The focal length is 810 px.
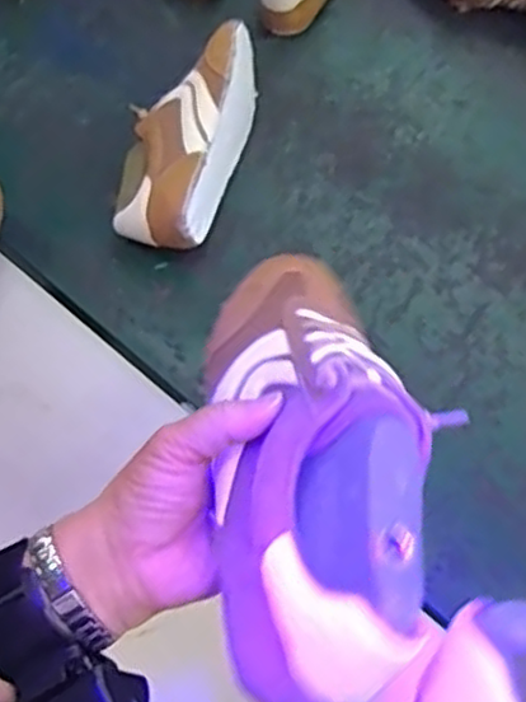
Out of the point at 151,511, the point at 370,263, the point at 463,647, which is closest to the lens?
the point at 463,647

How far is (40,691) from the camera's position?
372 millimetres

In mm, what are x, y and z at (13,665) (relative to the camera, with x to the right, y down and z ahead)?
(-110, 139, 371)

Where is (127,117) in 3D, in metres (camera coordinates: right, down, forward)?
(-0.143, -0.247, 0.850)

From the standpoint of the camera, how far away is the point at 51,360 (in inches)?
28.07

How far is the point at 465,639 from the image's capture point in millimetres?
305

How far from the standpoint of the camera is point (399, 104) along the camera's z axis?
34.43 inches

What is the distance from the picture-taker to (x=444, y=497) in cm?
67.5

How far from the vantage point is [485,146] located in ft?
2.745

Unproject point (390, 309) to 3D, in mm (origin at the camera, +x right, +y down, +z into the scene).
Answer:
(119, -39, 758)

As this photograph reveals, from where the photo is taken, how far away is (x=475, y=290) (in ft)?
2.517

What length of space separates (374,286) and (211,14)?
40.1 cm

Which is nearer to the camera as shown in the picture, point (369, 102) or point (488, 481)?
point (488, 481)

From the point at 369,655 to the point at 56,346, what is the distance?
0.485m

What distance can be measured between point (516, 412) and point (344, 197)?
0.273 m

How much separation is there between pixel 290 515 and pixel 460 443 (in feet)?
1.263

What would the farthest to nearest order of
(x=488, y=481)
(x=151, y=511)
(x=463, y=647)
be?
(x=488, y=481), (x=151, y=511), (x=463, y=647)

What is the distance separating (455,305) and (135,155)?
340mm

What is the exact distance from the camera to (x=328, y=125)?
86.7cm

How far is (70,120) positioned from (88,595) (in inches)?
24.14

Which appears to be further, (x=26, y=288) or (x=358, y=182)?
(x=358, y=182)

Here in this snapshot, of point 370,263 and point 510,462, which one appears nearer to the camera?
point 510,462

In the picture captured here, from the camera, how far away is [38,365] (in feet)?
2.330
